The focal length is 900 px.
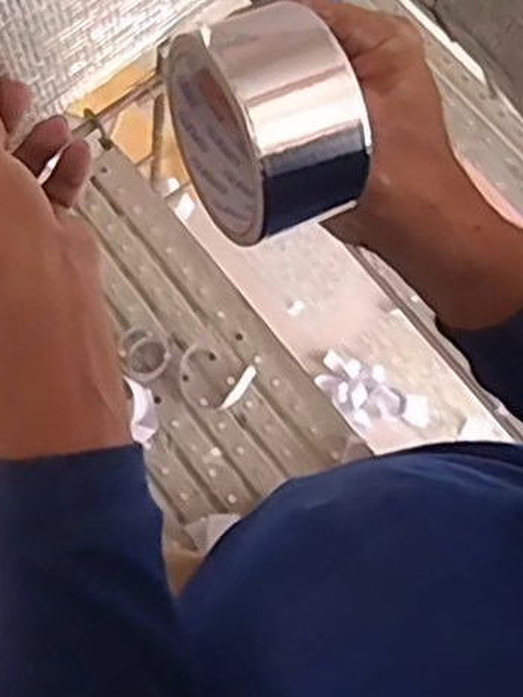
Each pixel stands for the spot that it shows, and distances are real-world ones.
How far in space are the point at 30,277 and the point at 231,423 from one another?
49.38 inches

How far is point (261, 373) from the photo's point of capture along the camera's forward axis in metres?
1.640

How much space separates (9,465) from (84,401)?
41 millimetres

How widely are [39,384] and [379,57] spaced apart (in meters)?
0.201

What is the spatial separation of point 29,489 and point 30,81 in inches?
9.00

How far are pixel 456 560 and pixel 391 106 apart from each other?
17.8 cm

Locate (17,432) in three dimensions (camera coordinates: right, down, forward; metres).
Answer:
(-0.104, 0.035, 0.380)

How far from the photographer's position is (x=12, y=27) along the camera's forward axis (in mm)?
420

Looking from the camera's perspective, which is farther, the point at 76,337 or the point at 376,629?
the point at 76,337

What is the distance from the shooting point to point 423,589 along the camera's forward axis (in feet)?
1.162

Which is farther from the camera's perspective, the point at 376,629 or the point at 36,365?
the point at 36,365

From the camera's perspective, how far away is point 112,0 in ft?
1.525

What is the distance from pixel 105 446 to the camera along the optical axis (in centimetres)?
39.1

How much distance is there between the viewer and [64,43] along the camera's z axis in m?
0.472

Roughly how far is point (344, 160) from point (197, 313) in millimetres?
1322

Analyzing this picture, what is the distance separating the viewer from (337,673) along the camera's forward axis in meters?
0.329

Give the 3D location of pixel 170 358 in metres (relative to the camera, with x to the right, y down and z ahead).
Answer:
(-0.166, 0.015, 1.638)

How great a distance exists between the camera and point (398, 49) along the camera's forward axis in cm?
37.7

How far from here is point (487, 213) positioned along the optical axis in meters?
0.397

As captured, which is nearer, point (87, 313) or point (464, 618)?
point (464, 618)

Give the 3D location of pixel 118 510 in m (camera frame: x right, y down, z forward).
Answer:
(-0.062, 0.067, 0.393)
